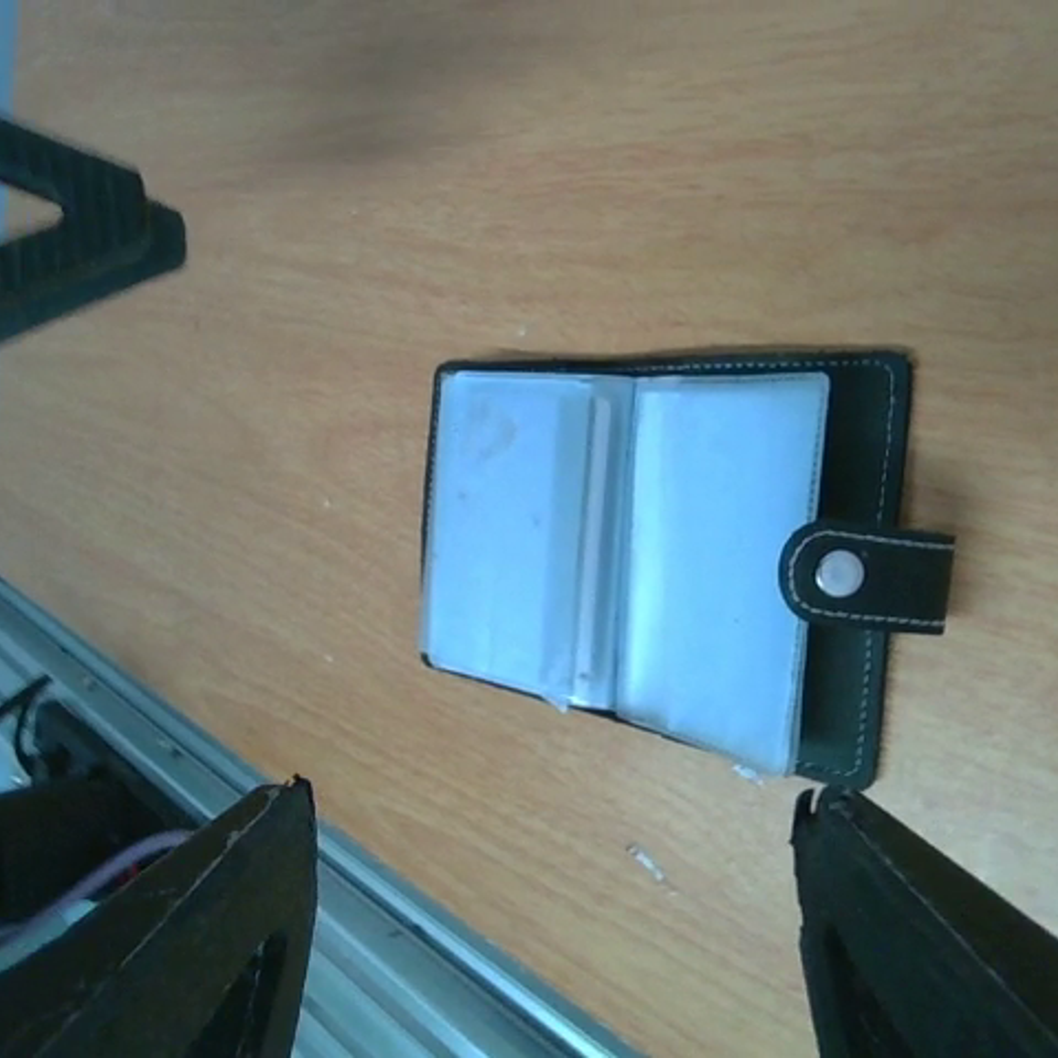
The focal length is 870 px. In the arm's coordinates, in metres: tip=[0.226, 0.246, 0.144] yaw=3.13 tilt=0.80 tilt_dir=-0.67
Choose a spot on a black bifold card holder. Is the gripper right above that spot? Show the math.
Black bifold card holder: pixel (671, 552)
Spot straight below the gripper: (929, 671)
Offset right in the image ~ -0.062 m
Offset up in the image ~ 0.027 m
Image right, in the arm's axes = (cos(yaw), sin(yaw)) = (cos(3.13), sin(3.13)) = (-1.000, 0.012)
Image up, in the arm's axes = (-sin(yaw), cos(yaw)) = (-0.012, -1.000)
Move = offset right * image right + offset up * image up = -0.062 * (-1.000, 0.012) + 0.027 * (-0.012, -1.000) = (0.062, -0.028) m
Target = tip + move = (0.226, 0.246) + (0.062, -0.028) = (0.288, 0.218) m
Distance to move = sqrt(0.062**2 + (-0.028)**2) = 0.068 m
Lined up (within 0.02 m)? 0.068 >= 0.02, so no
